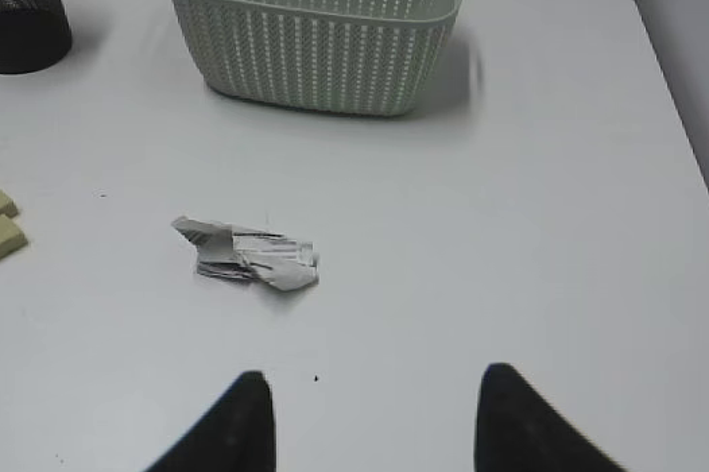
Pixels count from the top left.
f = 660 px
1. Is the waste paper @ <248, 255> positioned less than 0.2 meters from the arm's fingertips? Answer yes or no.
No.
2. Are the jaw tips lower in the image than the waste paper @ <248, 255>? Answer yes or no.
Yes.
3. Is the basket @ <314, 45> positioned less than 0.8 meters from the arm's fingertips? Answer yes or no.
Yes.
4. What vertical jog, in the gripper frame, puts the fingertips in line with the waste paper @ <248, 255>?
Down: 0.078 meters.
